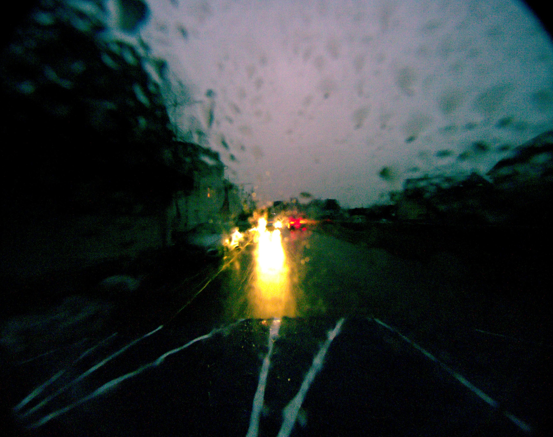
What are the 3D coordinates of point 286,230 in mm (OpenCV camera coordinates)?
(1103, 1338, 25125)

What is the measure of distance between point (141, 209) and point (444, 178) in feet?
194

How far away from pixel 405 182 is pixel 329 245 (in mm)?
46732

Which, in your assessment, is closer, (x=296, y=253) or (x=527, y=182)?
(x=296, y=253)

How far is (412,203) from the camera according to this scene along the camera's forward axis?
142 ft

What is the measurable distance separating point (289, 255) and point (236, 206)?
2661 cm

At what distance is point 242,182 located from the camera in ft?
119

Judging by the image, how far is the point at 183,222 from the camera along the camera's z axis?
16171mm

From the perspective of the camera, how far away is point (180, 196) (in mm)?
16170

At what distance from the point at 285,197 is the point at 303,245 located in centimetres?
4137

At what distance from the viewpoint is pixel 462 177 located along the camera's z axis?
44172mm

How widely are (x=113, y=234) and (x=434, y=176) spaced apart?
60.0 m

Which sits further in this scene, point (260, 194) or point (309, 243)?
point (260, 194)

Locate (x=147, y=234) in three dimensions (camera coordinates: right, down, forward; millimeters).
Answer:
(-5834, 621, 8695)

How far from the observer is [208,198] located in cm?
2046

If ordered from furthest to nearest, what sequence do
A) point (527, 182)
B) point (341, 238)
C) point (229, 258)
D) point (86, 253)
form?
point (527, 182)
point (341, 238)
point (229, 258)
point (86, 253)

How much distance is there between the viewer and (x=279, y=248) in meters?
10.8

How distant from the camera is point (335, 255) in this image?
850 cm

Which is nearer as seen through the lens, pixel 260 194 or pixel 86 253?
pixel 86 253

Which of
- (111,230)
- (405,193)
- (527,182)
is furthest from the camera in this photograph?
(405,193)

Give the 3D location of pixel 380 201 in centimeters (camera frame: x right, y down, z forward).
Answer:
(1729, -326, 3275)

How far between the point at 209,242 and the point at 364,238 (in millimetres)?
9300

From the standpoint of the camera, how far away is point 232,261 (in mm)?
7857
